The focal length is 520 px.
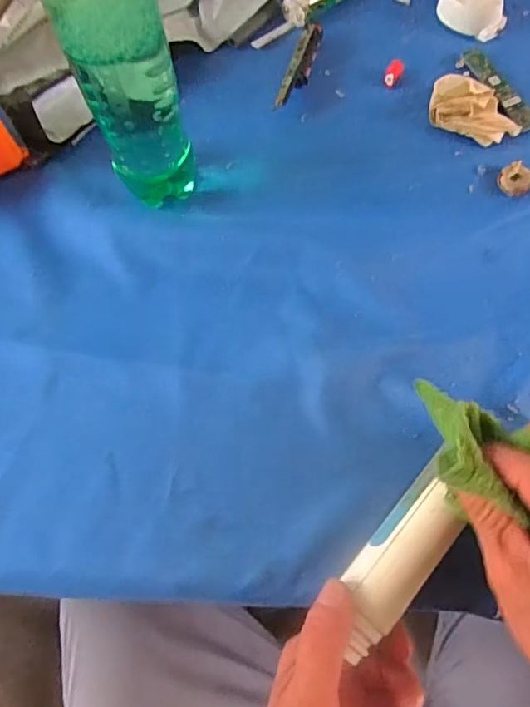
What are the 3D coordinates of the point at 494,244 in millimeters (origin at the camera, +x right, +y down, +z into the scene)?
(168, -79, 378)

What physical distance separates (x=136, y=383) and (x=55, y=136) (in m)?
0.236

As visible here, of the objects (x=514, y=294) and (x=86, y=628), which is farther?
(x=86, y=628)

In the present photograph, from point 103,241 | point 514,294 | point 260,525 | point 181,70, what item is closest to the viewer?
point 260,525

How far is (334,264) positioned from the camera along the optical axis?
37.6 centimetres

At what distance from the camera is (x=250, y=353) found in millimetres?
355

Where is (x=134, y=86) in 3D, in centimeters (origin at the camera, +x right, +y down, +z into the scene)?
(-7.7, -15.8, 30.5)

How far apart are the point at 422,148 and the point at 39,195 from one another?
0.313m

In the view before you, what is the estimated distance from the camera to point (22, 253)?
39.9 cm

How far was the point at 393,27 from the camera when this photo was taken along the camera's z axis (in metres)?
0.481

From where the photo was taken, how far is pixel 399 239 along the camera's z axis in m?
0.380

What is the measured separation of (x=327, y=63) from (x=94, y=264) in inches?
10.88

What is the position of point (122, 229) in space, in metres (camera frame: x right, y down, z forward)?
(-0.111, -0.096, 0.402)

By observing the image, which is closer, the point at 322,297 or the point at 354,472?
the point at 354,472

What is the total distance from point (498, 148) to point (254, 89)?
0.213m

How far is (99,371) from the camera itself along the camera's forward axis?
1.176 feet

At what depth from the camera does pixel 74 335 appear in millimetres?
371

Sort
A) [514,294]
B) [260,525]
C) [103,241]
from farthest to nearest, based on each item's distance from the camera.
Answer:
[103,241] > [514,294] > [260,525]

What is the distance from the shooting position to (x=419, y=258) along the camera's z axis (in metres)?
0.373

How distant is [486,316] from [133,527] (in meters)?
0.271

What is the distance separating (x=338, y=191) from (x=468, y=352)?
160 mm

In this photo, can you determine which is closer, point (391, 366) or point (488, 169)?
point (391, 366)

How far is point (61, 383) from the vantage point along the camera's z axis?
0.358 metres
